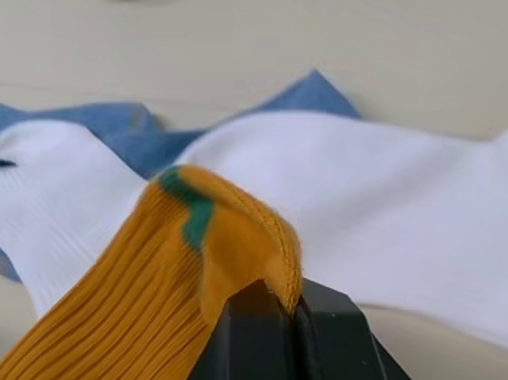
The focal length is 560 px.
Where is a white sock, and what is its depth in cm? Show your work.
Location: (53, 205)
Endpoints: (2, 247), (99, 141)
Apparent size = sqrt((99 - 2)**2 + (247 - 141)**2) = 144 px
Actual size ~ 7.3 cm
Depth = focal length * actual size / apparent size = 560 * 7.3 / 144 = 28.4 cm
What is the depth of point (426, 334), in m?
0.179
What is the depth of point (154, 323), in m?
0.126
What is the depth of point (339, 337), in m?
0.071
